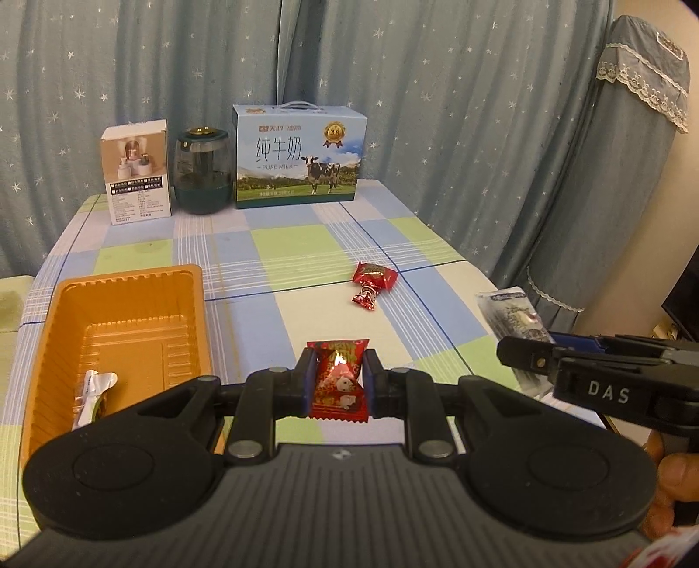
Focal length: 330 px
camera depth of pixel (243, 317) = 43 centimetres
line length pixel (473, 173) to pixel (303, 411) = 126 centimetres
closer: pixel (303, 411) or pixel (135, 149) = pixel (303, 411)
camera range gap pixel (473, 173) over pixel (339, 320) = 70 centimetres
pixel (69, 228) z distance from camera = 51 centimetres
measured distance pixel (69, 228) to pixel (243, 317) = 48 centimetres
